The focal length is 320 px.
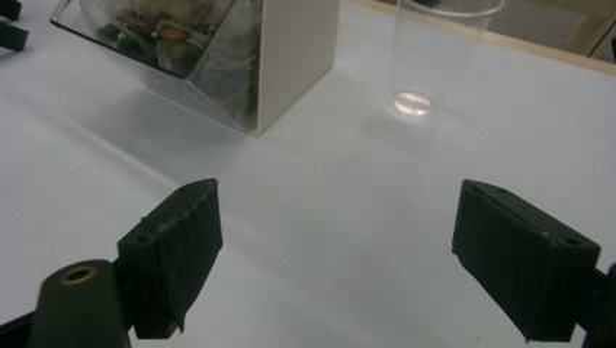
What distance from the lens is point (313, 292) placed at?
6.90 inches

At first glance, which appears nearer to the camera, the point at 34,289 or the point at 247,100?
the point at 34,289

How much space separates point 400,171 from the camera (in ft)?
0.759

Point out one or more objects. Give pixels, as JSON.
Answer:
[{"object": "empty clear plastic cup", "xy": [436, 50]}]

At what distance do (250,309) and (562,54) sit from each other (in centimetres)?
46.0

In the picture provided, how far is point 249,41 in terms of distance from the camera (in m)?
0.205

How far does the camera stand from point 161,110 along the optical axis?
0.269 meters

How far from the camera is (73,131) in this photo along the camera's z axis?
0.822 feet

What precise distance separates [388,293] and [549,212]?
13.1 centimetres

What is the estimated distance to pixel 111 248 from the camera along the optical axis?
189 mm

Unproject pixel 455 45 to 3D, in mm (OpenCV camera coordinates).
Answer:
(96, -84, 205)

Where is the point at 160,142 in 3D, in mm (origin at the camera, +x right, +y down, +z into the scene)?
(-114, -24, 245)

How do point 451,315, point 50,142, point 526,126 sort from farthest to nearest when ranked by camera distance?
point 526,126 > point 50,142 > point 451,315

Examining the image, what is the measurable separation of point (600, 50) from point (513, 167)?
1484 mm

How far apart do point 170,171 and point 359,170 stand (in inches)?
5.37

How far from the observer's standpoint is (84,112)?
10.47 inches

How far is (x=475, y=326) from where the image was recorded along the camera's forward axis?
0.544 ft

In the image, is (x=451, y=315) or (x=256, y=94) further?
(x=256, y=94)
